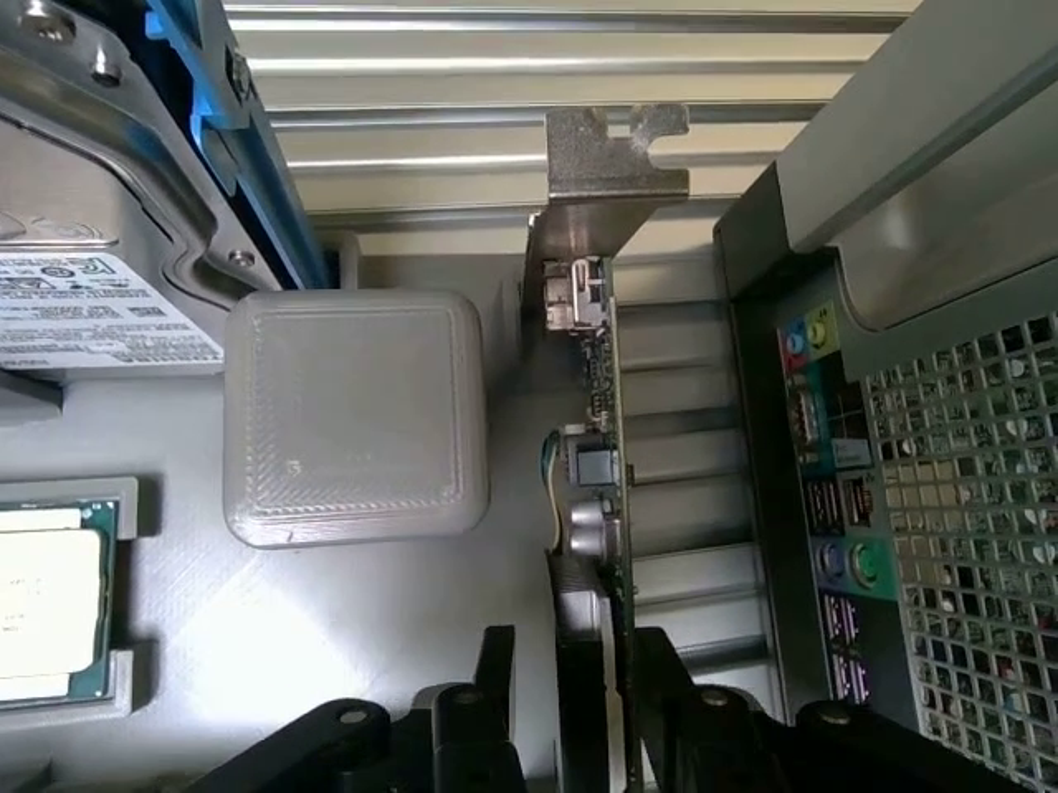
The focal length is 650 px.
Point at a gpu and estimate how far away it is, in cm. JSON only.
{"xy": [592, 496], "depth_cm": 13.4}
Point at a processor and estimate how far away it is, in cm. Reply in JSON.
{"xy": [52, 588], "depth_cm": 17.2}
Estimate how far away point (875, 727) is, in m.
0.093
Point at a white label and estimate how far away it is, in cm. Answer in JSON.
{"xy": [91, 306], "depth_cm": 13.2}
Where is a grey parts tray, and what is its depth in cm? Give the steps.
Pixel: (356, 413)
Edges: (223, 421), (486, 415)
Size in the image = sqrt((486 - 223)^2 + (421 - 415)^2) = 263 px
Physical size ≈ 2.8 cm
Depth = focal length * physical size / size in the image = 650 * 2.8 / 263 = 6.9 cm
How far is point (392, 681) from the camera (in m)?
0.195
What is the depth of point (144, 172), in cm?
8.9
